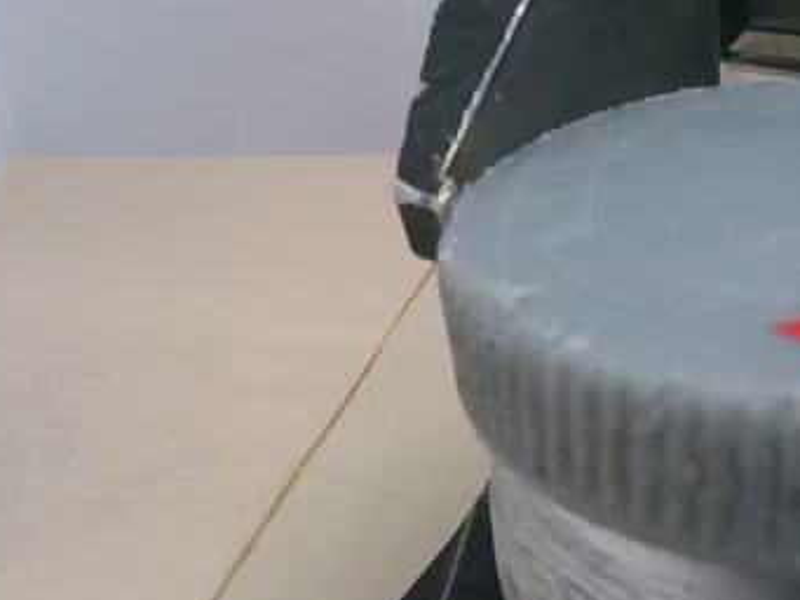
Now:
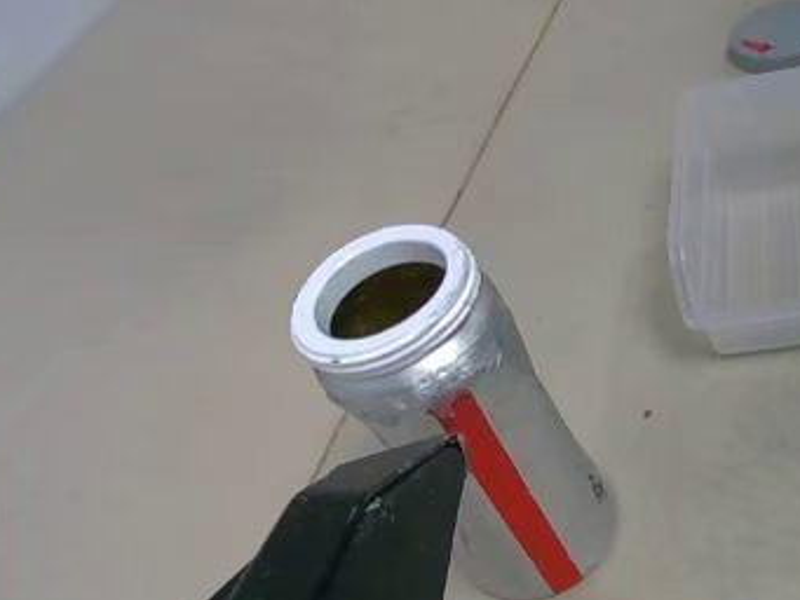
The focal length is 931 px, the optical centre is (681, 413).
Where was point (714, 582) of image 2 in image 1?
out of view
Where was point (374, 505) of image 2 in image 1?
on the gripper
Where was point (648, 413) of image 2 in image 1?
out of view
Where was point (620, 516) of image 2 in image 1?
out of view
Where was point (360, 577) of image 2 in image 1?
on the gripper
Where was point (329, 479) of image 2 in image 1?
on the gripper
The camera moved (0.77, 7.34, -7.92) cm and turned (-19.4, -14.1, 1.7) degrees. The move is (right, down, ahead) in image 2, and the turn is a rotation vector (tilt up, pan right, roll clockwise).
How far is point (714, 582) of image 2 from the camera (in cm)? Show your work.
Match in image 1: out of view, so can't triangulate
Estimated depth ≈ 27.7 cm
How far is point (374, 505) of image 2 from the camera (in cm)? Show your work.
Match in image 1: it moves with the camera, so can't triangulate
Estimated depth ≈ 7.7 cm
